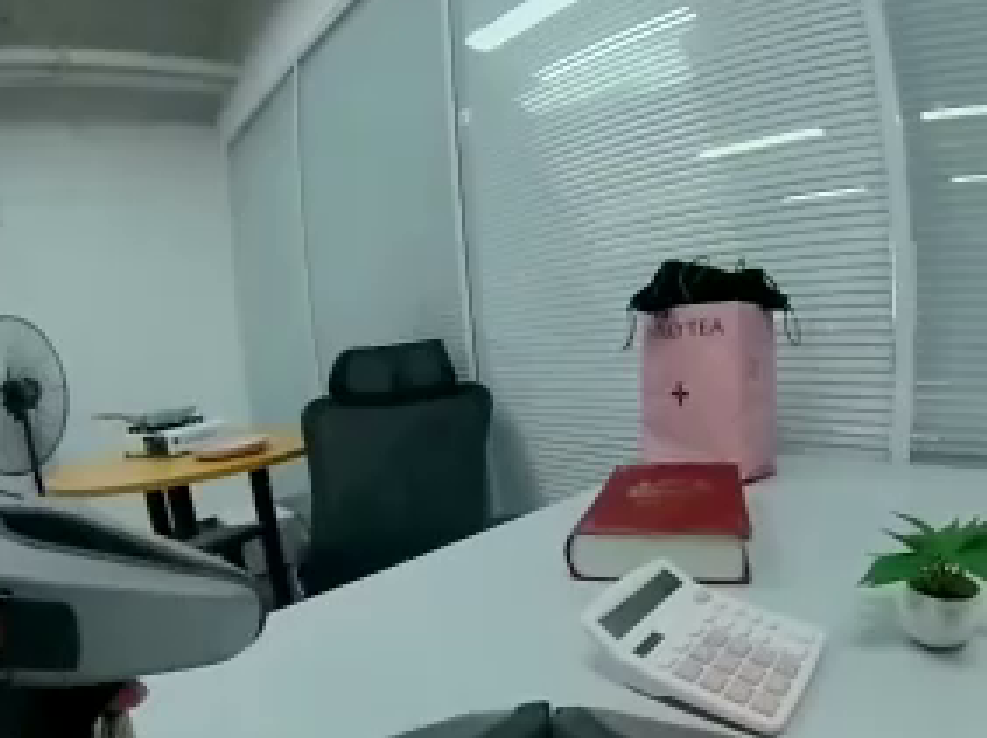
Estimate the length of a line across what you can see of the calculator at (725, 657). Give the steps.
True size ≈ 15.0 cm
Opposite edges: (600, 602), (802, 691)
Size in pixels = sqrt((802 - 600)^2 + (691 - 602)^2) = 221 px
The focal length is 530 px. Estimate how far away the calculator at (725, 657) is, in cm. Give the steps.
Distance from the camera = focal length * true size / size in pixels = 530 * 15.0 / 221 = 36.0 cm
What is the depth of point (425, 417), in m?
1.420
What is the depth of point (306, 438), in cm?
139.6
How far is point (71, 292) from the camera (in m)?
2.333
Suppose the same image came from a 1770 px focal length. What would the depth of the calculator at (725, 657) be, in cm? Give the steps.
Distance from the camera = focal length * true size / size in pixels = 1770 * 15.0 / 221 = 120.1 cm
